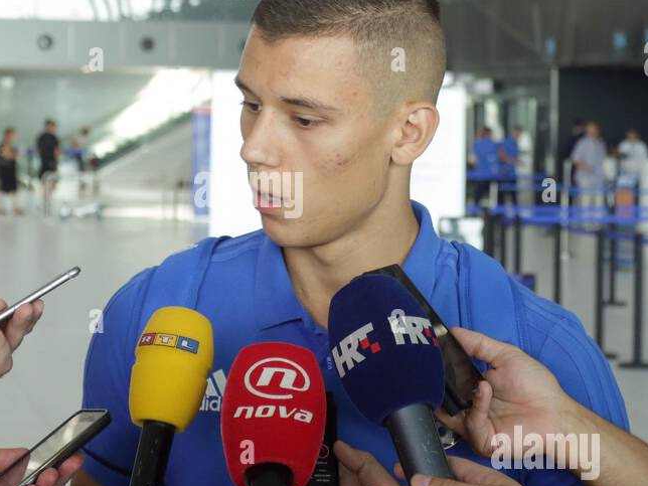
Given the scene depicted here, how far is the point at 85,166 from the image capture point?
126 feet

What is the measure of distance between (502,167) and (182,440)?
2287 cm

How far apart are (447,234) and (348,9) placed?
29.9 feet

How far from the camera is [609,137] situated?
2842 cm

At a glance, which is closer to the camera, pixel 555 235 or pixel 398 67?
pixel 398 67

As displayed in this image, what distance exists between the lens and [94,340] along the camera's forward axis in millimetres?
2598

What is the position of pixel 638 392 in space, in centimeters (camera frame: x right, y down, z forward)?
(219, 105, 937)

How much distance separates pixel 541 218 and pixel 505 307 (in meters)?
8.93

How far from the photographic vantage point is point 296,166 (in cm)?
226

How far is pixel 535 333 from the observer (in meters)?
2.34

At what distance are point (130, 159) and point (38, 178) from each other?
28.3 feet

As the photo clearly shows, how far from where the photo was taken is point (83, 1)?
4241 centimetres

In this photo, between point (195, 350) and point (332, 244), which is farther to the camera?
point (332, 244)

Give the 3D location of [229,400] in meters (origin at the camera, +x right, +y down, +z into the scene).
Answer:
(-0.12, 0.20, 1.67)

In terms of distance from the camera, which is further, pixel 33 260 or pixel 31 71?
pixel 31 71

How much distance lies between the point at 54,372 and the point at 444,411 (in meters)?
7.84

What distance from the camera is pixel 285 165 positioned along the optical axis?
2242 millimetres

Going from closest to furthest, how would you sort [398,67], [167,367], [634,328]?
[167,367] → [398,67] → [634,328]

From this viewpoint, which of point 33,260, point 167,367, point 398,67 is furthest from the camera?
point 33,260

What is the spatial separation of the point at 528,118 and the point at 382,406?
29758mm

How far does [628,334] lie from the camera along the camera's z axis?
476 inches

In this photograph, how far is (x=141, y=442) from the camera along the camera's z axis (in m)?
1.68

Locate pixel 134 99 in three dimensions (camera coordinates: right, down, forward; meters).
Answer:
(-6.62, -5.03, 45.77)
